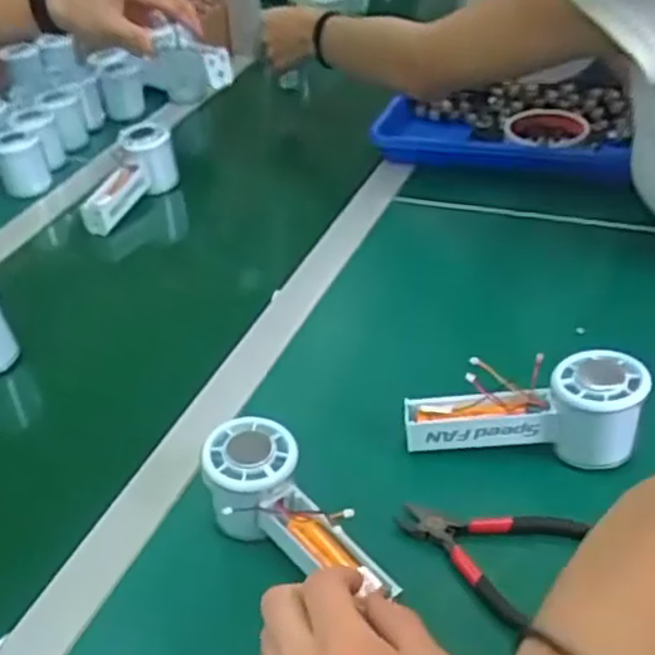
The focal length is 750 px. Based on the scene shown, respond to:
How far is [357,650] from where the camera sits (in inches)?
11.94

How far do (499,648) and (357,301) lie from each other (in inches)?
17.18

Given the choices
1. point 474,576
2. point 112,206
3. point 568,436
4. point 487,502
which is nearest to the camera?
point 474,576

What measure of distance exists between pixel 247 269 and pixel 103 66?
0.38m

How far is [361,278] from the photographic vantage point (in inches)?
30.41

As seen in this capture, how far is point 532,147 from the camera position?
2.822 feet

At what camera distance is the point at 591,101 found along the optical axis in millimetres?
940

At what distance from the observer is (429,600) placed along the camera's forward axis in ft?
1.37

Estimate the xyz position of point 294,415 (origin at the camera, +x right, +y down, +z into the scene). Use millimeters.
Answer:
(-34, 94, 760)

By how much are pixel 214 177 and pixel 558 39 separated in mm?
709

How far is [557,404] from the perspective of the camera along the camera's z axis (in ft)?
1.58

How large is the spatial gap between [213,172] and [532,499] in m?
0.81

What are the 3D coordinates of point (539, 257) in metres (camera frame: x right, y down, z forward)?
(0.207, -0.061, 0.768)

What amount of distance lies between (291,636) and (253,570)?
117 mm

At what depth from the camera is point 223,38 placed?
1205mm

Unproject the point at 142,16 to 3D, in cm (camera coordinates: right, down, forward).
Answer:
(-20.2, -32.3, 88.6)

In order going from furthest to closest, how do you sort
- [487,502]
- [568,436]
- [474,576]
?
[487,502]
[568,436]
[474,576]

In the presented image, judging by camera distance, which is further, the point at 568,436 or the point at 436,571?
the point at 568,436

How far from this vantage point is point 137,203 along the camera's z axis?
869 millimetres

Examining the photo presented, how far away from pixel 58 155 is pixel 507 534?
2.418ft

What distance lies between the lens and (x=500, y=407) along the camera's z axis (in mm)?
496

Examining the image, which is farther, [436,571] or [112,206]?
[112,206]

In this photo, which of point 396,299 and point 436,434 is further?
point 396,299
